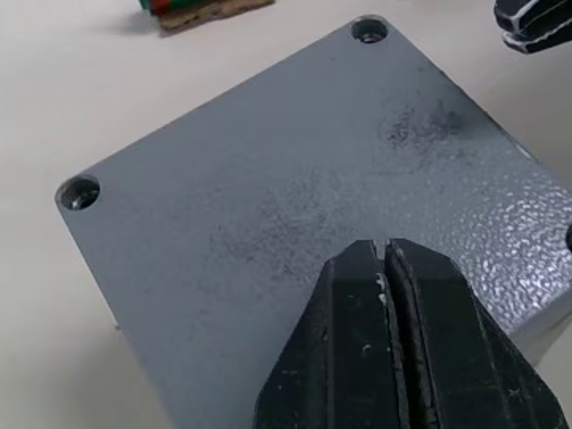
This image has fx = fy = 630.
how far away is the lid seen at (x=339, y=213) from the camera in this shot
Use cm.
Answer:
11.3 cm
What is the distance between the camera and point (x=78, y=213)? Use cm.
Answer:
12.2 cm
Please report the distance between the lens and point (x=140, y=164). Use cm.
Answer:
12.6 cm
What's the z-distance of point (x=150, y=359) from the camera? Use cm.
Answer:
10.4 cm
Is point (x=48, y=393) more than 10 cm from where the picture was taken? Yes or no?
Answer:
Yes
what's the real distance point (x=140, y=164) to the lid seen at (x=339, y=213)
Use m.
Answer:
0.042 m
